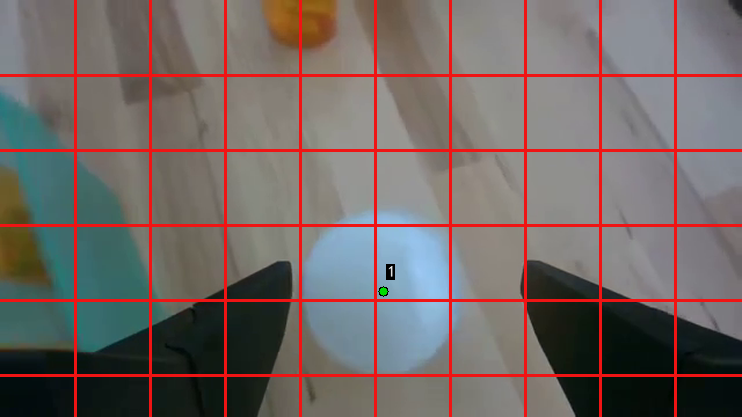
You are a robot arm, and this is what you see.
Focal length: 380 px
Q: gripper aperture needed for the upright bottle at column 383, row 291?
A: 0.043 m.
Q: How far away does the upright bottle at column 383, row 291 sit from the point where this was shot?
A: 0.101 m.
